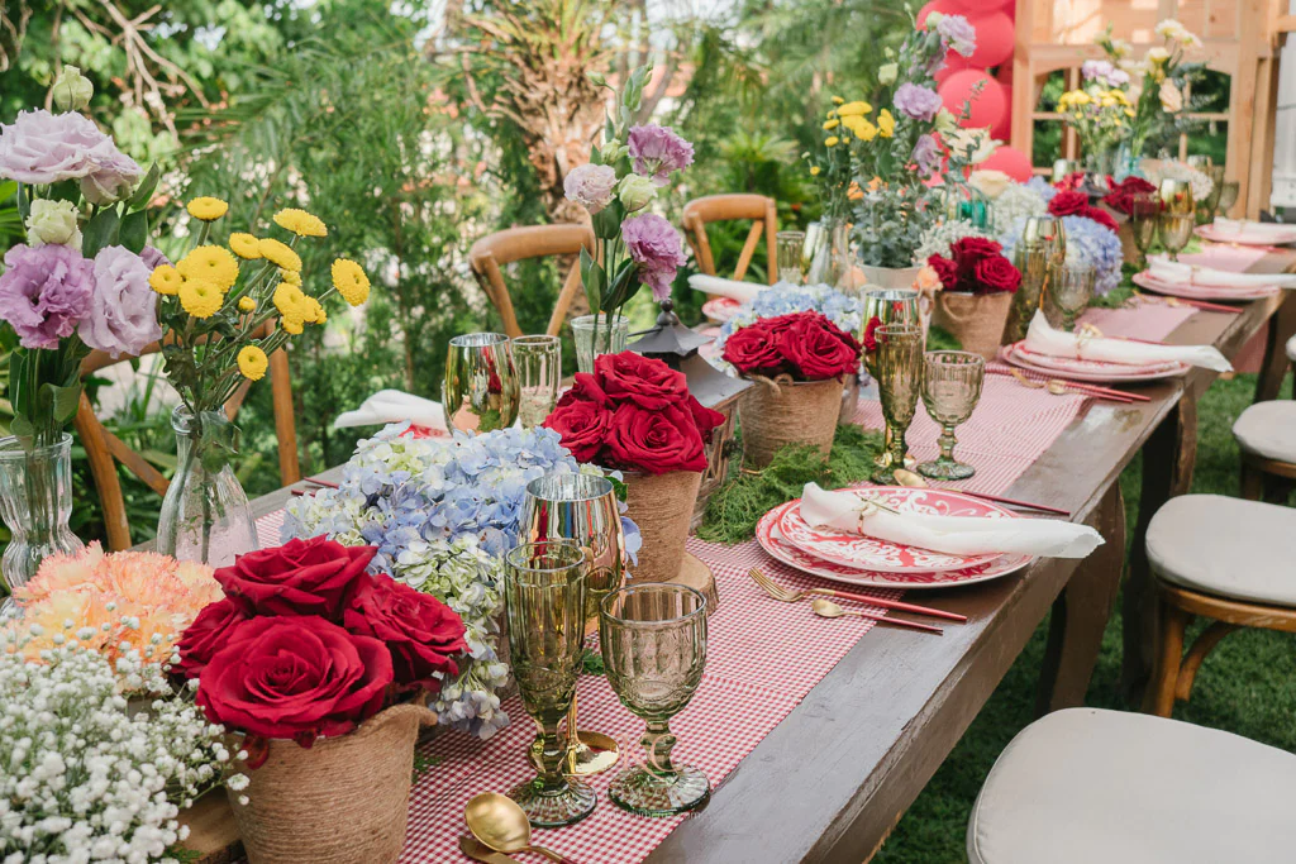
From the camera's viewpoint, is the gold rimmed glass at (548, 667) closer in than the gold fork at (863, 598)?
yep
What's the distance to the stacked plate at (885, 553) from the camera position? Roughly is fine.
approximately 6 feet
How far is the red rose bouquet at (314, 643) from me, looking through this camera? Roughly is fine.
approximately 4 feet
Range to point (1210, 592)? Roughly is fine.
approximately 7 feet
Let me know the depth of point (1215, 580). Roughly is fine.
approximately 7 feet
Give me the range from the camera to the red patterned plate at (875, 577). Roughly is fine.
approximately 6 feet
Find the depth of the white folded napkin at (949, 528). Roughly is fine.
approximately 6 feet
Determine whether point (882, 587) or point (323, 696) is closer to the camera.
point (323, 696)
